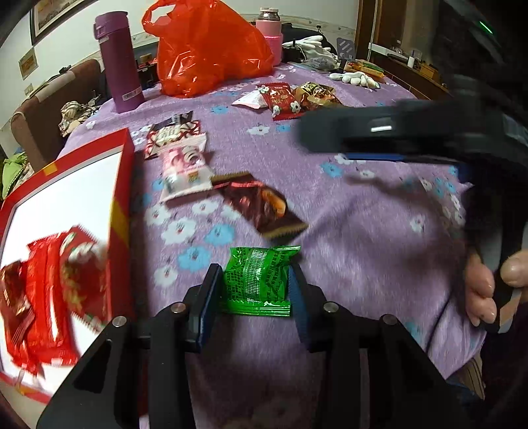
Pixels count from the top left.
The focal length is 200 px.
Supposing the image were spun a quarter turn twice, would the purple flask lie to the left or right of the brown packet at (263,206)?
Right.
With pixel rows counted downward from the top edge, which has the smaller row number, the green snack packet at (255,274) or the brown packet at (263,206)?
The brown packet.
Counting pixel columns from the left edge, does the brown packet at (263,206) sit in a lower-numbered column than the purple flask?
No.
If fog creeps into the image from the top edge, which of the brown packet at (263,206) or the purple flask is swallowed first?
The purple flask.
